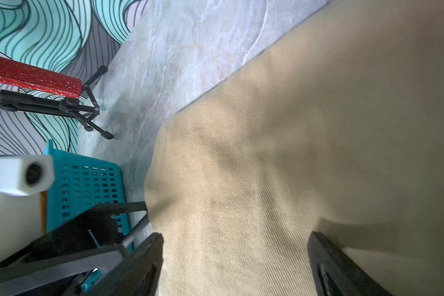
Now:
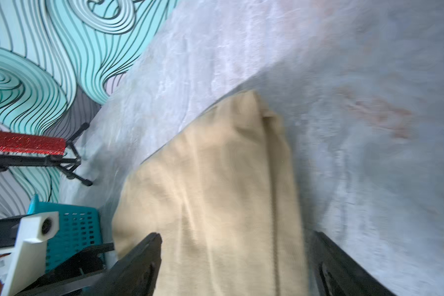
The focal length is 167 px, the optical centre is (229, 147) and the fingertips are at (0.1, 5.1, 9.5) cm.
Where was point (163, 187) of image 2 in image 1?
[225, 143]
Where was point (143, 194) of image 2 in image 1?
[192, 150]
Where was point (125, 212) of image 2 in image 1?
[164, 172]
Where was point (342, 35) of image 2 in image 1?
out of view
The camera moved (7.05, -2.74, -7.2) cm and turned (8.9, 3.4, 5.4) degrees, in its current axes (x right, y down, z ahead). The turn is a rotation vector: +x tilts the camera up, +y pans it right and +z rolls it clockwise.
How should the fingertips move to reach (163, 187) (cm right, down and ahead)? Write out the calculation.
Same point in image 1: (225, 143)
Lens distortion: small
Without the rotation = (225, 143) rotated by (-8.9, -3.4, -5.4) degrees = (216, 170)
Shift in x = 216 - 163 = 53 px
Pixels from centre = 216 - 229 = -13 px
Depth = (focal length * move right - pixels from centre * move ahead) / shift = (167 * 7.05 - (-13) * (-7.2)) / 53 = (1177.35 - 93.6) / 53 = 1083.75 / 53 = 20.4 cm
Right of the camera: about -8.1 cm
Down from the camera: about 4.6 cm
From the fingertips = (right, down, depth) - fingertips = (-8.1, 4.6, 20.4) - (0.1, 5.1, 9.5) = (-8.2, -0.5, 10.9) cm
If I closed now, would that point be between the fingertips? no
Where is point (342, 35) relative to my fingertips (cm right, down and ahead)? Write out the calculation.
Same point in image 1: out of view, so can't triangulate
Depth by eye: about 13.5 cm
Right of the camera: about 9.1 cm
Down from the camera: about -8.5 cm
From the fingertips = (right, down, depth) - fingertips = (9.1, -8.5, 13.5) - (0.1, 5.1, 9.5) = (9.0, -13.6, 4.0) cm
If I closed now, would that point be between the fingertips? no
